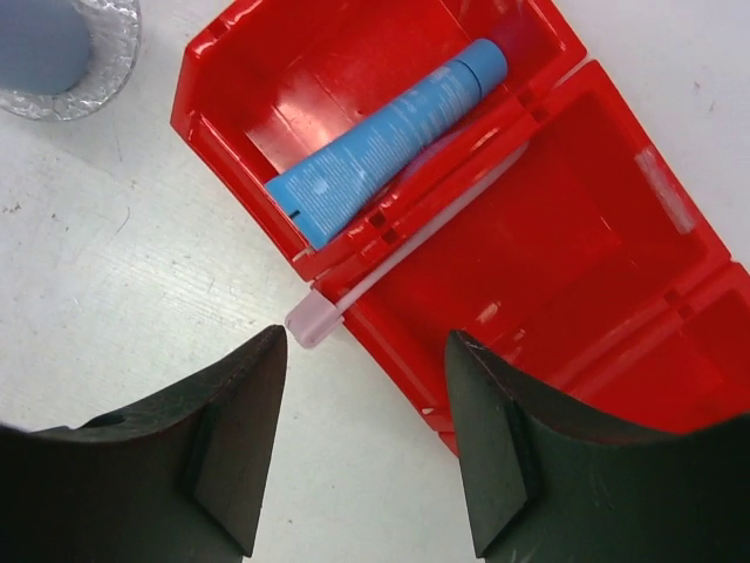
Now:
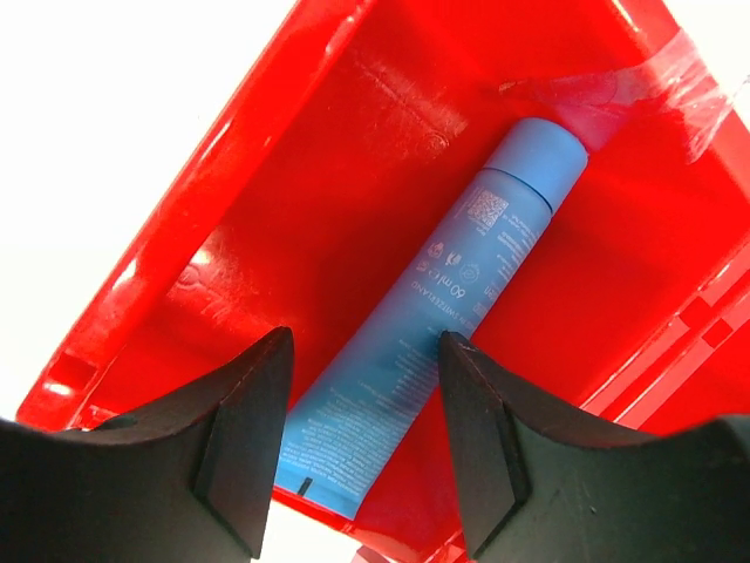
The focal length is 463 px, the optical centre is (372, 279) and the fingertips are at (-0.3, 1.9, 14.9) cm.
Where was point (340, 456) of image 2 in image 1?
[321, 201]
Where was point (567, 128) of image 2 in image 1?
[496, 43]
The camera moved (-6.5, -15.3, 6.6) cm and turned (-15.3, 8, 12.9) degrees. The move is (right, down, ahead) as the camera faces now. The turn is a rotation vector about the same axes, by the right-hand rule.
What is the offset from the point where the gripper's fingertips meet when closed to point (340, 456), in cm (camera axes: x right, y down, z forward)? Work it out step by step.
In image 1: (321, 201)
Lens distortion: small
With the camera's turn undone = (321, 201) rotated by (15.3, -8, -12.9) degrees = (214, 84)
Parallax in y = 84 - 456 = -372 px
Pixels from centre = 84 - 279 = -195 px
Depth = (focal length * move down - pixels from centre * move ahead) / parallax = (463 * (-15.3) - (-195) * 6.6) / (-372) = (-7083.9 - (-1287)) / (-372) = -5796.9 / (-372) = 15.6 cm
Right of the camera = (x - centre x) * depth / focal length = (340 - 372) * 15.6 / 463 = -1.1 cm
Down from the camera = (y - centre y) * depth / focal length = (456 - 279) * 15.6 / 463 = 6.0 cm
From the fingertips = (right, down, depth) - fingertips = (-1.1, 6.0, 15.6) - (-0.3, 1.9, 14.9) = (-0.8, 4.1, 0.7) cm
Is that point where the fingertips would close? no
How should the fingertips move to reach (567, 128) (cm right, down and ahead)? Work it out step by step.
In image 1: (496, 43)
Lens distortion: small
With the camera's turn undone = (496, 43) rotated by (15.3, -8, -12.9) degrees = (366, -154)
Parallax in y = -154 - 128 = -282 px
Pixels from centre = -154 - 279 = -433 px
Depth = (focal length * move down - pixels from centre * move ahead) / parallax = (463 * (-15.3) - (-433) * 6.6) / (-282) = (-7083.9 - (-2857.8)) / (-282) = -4226.1 / (-282) = 15.0 cm
Right of the camera = (x - centre x) * depth / focal length = (567 - 372) * 15.0 / 463 = 6.3 cm
Down from the camera = (y - centre y) * depth / focal length = (128 - 279) * 15.0 / 463 = -4.9 cm
From the fingertips = (right, down, depth) - fingertips = (6.3, -4.9, 15.0) - (-0.3, 1.9, 14.9) = (6.6, -6.8, 0.1) cm
Is that point where the fingertips would close? no
